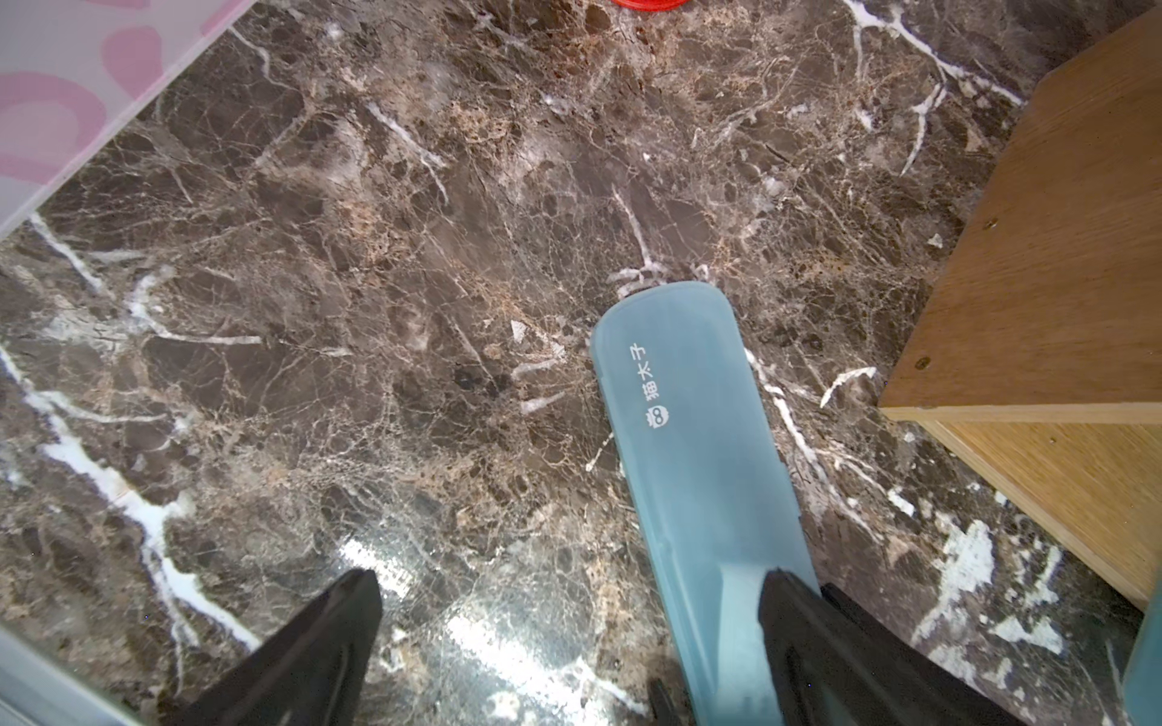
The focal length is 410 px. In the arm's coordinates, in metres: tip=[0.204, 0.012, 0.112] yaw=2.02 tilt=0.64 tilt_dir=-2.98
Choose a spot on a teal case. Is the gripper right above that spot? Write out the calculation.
Teal case: at (712, 492)
Going straight down, the gripper lands at: (523, 505)
Error right in the image ≈ 0.089 m
Error up in the image ≈ 0.004 m
Image right, in the arm's axes = (cos(yaw), sin(yaw)) = (cos(2.02), sin(2.02)) = (-0.434, 0.901)
Image up, in the arm's axes = (-sin(yaw), cos(yaw)) = (-0.901, -0.434)
Move = error right * image right + error up * image up = 0.089 * (-0.434, 0.901) + 0.004 * (-0.901, -0.434) = (-0.042, 0.078) m
Goal = tip + move = (0.204, 0.012) + (-0.042, 0.078) = (0.162, 0.090) m
Distance to move = sqrt((-0.042)^2 + 0.078^2) = 0.089 m
Lined up (within 0.02 m)? 0.089 >= 0.02, so no
